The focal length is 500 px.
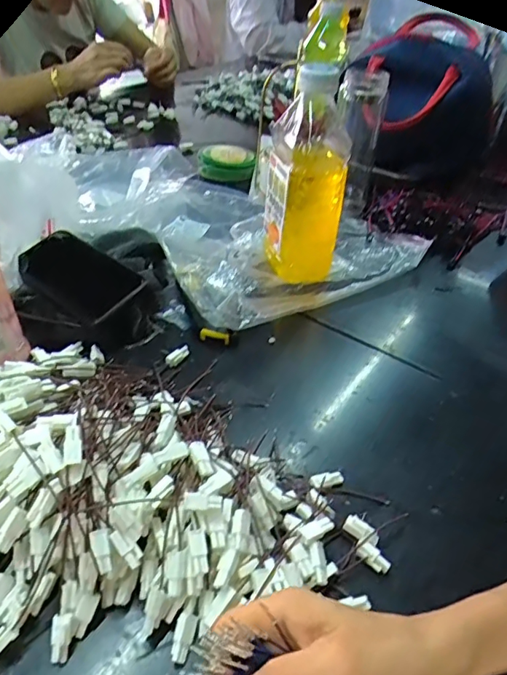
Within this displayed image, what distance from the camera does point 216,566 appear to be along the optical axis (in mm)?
318

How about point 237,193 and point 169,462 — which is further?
point 237,193

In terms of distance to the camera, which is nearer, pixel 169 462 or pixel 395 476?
pixel 169 462

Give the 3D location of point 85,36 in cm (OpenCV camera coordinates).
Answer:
(-43.8, -78.8, 130.1)

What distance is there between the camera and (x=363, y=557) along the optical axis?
1.122ft

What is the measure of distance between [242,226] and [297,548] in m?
0.46

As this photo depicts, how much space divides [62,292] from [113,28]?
1.15 meters

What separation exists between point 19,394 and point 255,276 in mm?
307

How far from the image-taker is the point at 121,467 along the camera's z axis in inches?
13.34

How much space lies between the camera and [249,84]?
1198mm

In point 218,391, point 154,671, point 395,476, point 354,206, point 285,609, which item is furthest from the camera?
point 354,206

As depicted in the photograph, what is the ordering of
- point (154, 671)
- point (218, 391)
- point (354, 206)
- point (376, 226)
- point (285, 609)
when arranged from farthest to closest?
1. point (354, 206)
2. point (376, 226)
3. point (218, 391)
4. point (154, 671)
5. point (285, 609)

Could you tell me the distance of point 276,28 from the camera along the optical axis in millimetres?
1749

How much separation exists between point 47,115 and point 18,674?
3.485 ft

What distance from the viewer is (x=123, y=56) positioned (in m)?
1.00

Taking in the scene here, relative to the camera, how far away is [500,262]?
0.70 m

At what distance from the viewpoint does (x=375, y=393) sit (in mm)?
476

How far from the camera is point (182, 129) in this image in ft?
4.09

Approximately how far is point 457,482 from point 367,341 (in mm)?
178

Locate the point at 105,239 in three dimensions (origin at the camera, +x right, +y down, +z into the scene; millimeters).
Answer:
(-168, -112, 567)

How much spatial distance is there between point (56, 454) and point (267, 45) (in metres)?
1.75

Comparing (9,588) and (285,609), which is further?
(9,588)

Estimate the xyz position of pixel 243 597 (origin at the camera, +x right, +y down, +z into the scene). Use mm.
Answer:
(-6, 164, 314)
